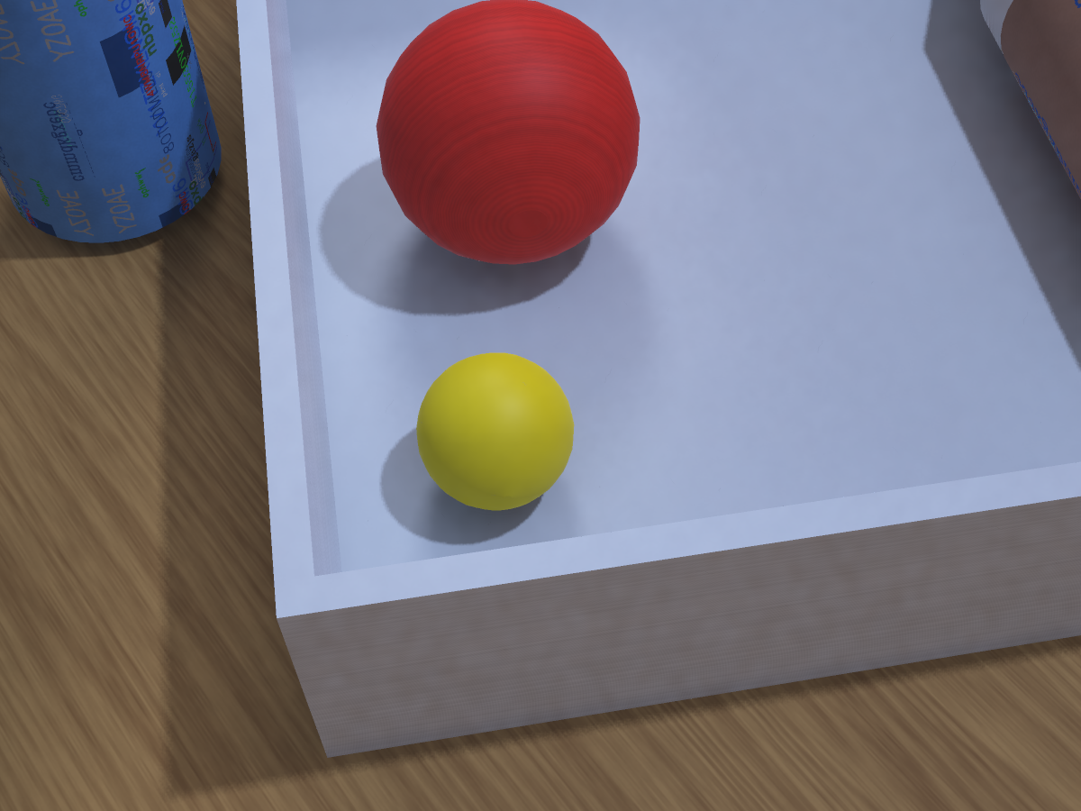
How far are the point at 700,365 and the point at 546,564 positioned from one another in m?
0.131

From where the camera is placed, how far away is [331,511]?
33.2 cm

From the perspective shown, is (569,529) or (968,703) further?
(569,529)

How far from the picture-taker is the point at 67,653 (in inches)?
13.03

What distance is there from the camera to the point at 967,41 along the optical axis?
1.490 ft

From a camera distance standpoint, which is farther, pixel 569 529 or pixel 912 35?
pixel 912 35

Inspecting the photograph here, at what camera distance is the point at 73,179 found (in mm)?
377

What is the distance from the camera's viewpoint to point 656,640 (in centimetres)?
29.3

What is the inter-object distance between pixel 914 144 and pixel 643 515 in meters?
0.163

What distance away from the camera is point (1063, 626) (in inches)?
12.89

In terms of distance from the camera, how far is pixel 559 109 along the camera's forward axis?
0.344 meters

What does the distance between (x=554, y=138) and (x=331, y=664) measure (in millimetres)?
147

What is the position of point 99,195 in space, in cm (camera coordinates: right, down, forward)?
(-12.5, -6.0, 38.3)

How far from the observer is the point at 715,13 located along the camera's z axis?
0.462 m

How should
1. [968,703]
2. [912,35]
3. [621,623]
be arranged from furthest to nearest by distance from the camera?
[912,35], [968,703], [621,623]

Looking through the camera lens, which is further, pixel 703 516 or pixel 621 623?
pixel 703 516

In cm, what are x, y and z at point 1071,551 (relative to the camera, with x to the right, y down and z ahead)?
(11.5, 3.1, 29.1)

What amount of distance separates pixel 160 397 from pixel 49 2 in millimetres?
107

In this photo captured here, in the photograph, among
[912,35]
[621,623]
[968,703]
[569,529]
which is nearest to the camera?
[621,623]

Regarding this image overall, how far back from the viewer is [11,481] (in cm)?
35.9

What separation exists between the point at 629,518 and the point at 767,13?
206 mm

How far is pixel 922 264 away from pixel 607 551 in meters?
0.183

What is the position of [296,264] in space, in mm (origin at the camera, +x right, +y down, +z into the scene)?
(-60, -35, 333)
